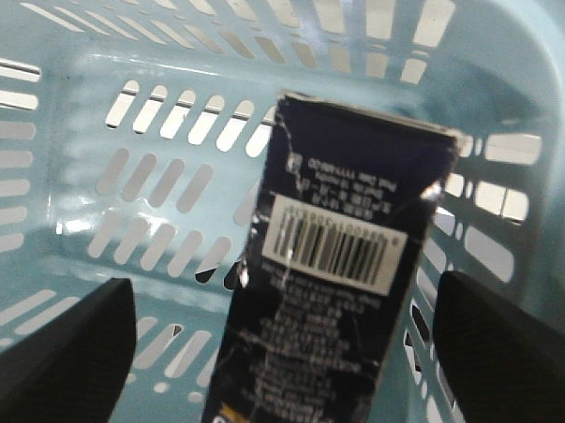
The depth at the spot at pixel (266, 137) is 26.4 centimeters.
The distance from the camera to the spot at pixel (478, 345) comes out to 9.9 centimeters.
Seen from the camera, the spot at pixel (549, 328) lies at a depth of 8.8 centimeters.
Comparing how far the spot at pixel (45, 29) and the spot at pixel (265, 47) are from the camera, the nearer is the spot at pixel (265, 47).
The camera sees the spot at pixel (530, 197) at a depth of 11.8 centimeters.
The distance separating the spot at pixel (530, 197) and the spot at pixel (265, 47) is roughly 14.0 centimeters.
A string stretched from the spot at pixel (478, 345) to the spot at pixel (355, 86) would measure 17.1 centimeters.
